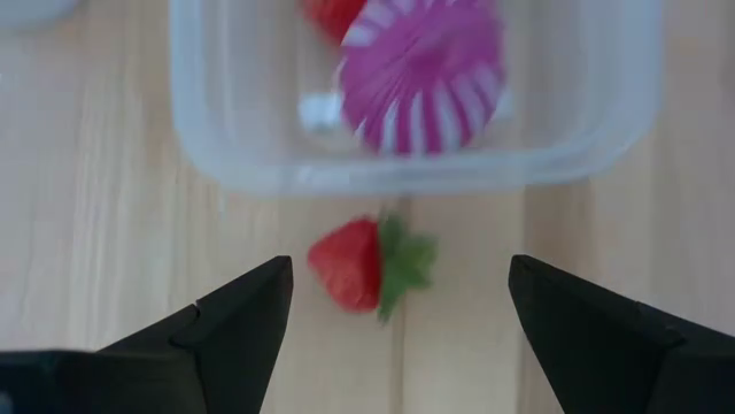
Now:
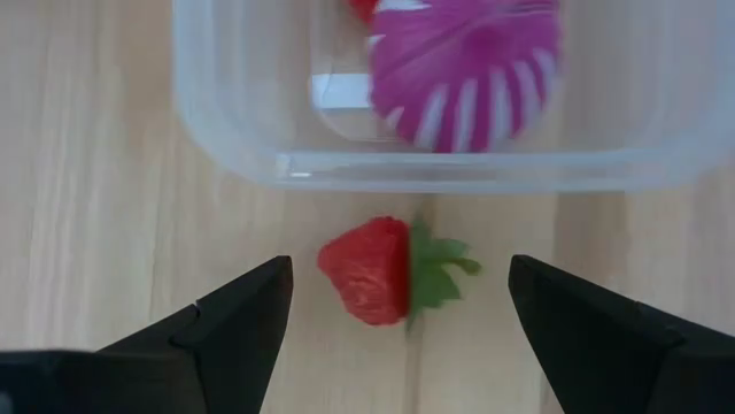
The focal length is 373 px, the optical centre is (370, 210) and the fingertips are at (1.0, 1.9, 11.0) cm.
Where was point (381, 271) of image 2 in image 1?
[358, 265]
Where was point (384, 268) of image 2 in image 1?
[360, 262]
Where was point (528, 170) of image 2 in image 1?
[490, 170]
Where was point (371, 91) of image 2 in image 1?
[339, 109]
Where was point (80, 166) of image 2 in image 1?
[110, 179]
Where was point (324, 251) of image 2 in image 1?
[312, 250]
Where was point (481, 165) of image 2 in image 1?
[443, 167]
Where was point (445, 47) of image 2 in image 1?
[394, 68]
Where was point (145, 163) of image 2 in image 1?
[163, 176]
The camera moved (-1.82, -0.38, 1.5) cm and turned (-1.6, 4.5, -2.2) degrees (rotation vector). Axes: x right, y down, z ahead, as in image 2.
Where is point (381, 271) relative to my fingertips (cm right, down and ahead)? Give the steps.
Match in image 1: (358, 265)
Lens distortion: small
Without the rotation = (358, 265) rotated by (1.6, -4.5, 2.2) degrees = (327, 254)
Parallax in x = 327 - 381 = -54 px
Pixels from centre = 327 - 370 = -43 px
Depth = (focal length · move right - pixels from centre · move ahead) / parallax = (373 · (-1.82) - (-43) · 1.5) / (-54) = (-678.86 - (-64.5)) / (-54) = -614.36 / (-54) = 11.4 cm
Right of the camera = (x - centre x) · depth / focal length = (381 - 370) · 11.4 / 373 = 0.3 cm
Down from the camera = (y - centre y) · depth / focal length = (271 - 210) · 11.4 / 373 = 1.9 cm
From the fingertips = (right, down, depth) - fingertips = (0.3, 1.9, 11.4) - (1.0, 1.9, 11.0) = (-0.7, 0.0, 0.4) cm
Is that point where the fingertips would close? yes
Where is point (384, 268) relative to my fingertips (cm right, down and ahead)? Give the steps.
Match in image 1: (360, 262)
Lens distortion: small
Without the rotation = (360, 262) rotated by (1.6, -4.5, 2.2) degrees = (329, 251)
Parallax in x = 329 - 384 = -55 px
Pixels from centre = 329 - 370 = -41 px
Depth = (focal length · move right - pixels from centre · move ahead) / parallax = (373 · (-1.82) - (-41) · 1.5) / (-55) = (-678.86 - (-61.5)) / (-55) = -617.36 / (-55) = 11.2 cm
Right of the camera = (x - centre x) · depth / focal length = (384 - 370) · 11.2 / 373 = 0.4 cm
Down from the camera = (y - centre y) · depth / focal length = (268 - 210) · 11.2 / 373 = 1.7 cm
From the fingertips = (right, down, depth) - fingertips = (0.4, 1.7, 11.2) - (1.0, 1.9, 11.0) = (-0.6, -0.2, 0.2) cm
Is that point where the fingertips would close? yes
